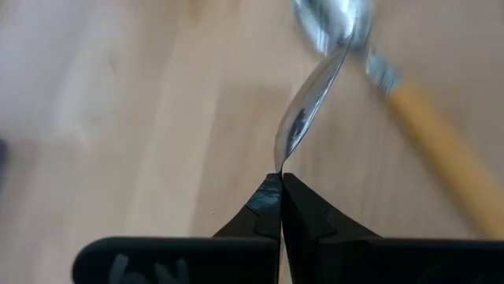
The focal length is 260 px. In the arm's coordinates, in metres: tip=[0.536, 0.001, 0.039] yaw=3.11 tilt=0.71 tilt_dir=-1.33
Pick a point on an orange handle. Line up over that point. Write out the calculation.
Orange handle: at (476, 189)
Spot straight below the gripper: (286, 198)
Gap right in the image ≈ 0.085 m
Gap up in the image ≈ 0.000 m
Image right, in the arm's axes = (cos(yaw), sin(yaw)) = (cos(3.11), sin(3.11)) = (-1.000, 0.032)
Image up, in the arm's axes = (-sin(yaw), cos(yaw)) = (-0.032, -1.000)
Move = gap right × image right + gap up × image up = 0.085 × (-1.000, 0.032) + 0.000 × (-0.032, -1.000) = (-0.085, 0.003) m
Target = tip + move = (0.536, 0.001) + (-0.085, 0.003) = (0.451, 0.004) m
Distance to move = √((-0.085)² + 0.003²) = 0.085 m
Lined up before moving (within 0.02 m)? 0.085 ≥ 0.02, so no
